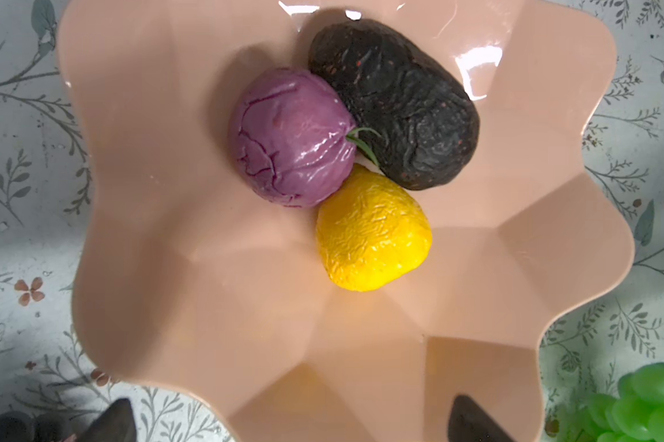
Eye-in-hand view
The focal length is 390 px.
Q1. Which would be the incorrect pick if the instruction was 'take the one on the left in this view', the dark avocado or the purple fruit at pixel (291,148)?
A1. the dark avocado

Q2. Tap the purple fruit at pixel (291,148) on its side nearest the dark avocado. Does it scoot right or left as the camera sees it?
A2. left

